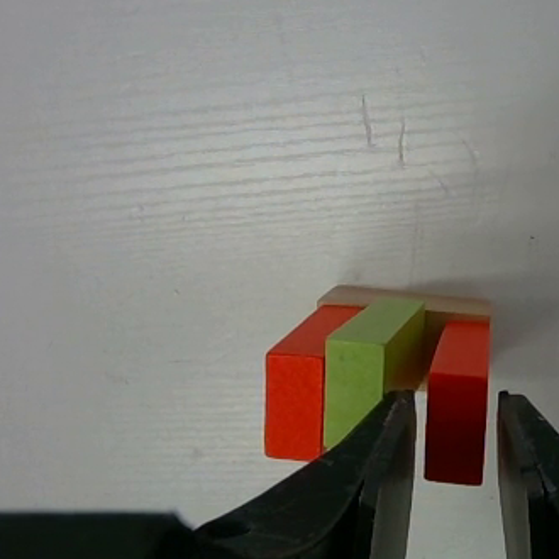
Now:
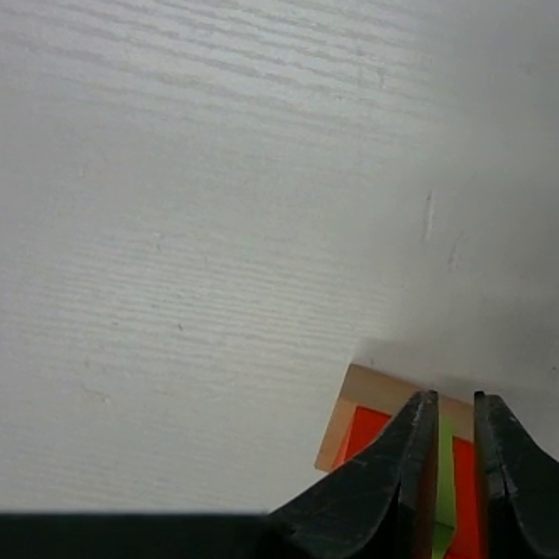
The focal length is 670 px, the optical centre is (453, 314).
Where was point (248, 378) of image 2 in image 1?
[248, 331]
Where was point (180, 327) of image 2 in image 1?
[176, 297]
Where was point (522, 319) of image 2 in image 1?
[485, 198]
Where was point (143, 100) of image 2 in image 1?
[95, 93]
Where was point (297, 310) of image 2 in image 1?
[274, 250]
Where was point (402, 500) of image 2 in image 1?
on the gripper
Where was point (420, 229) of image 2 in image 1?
[363, 137]
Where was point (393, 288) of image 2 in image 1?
[355, 203]
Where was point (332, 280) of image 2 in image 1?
[298, 211]
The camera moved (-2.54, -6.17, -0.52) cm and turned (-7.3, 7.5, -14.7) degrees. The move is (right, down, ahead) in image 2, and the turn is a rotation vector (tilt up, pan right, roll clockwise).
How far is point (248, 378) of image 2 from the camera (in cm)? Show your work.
Match in image 1: (248, 331)
Lens distortion: small
Without the rotation = (248, 331) rotated by (7.3, -7.5, 14.7) degrees = (160, 177)
Shift in y = 177 - 378 = -201 px
Pixels from centre = 177 - 314 = -137 px
Depth = (focal length * move down - pixels from centre * move ahead) / shift = (670 * (-6.17) - (-137) * (-0.52)) / (-201) = (-4133.9 - 71.24) / (-201) = -4205.14 / (-201) = 20.9 cm
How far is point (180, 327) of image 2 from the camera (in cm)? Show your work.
Match in image 1: (176, 297)
Lens distortion: small
Without the rotation = (176, 297) rotated by (7.3, -7.5, 14.7) degrees = (87, 120)
Shift in y = 120 - 327 = -207 px
Pixels from centre = 120 - 314 = -194 px
Depth = (focal length * move down - pixels from centre * move ahead) / shift = (670 * (-6.17) - (-194) * (-0.52)) / (-207) = (-4133.9 - 100.88) / (-207) = -4234.78 / (-207) = 20.5 cm
